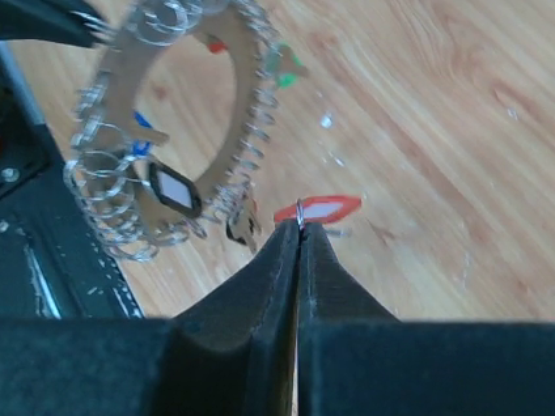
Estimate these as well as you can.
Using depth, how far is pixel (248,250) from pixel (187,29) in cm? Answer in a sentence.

Measured point to point, pixel (248,250) and pixel (187,29) are 24.6 cm apart.

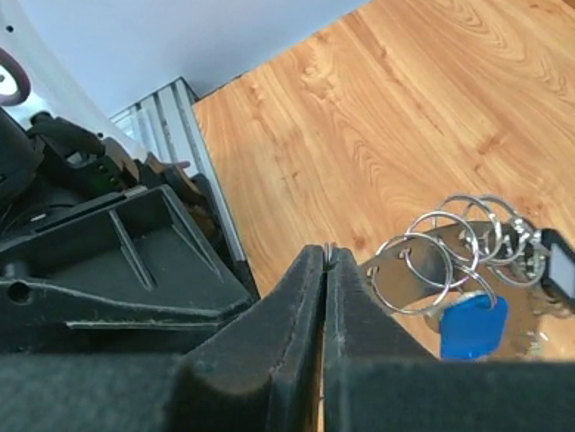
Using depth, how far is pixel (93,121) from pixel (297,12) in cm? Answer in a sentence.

Measured point to point, pixel (93,121) and pixel (297,12) are 43.7 cm apart.

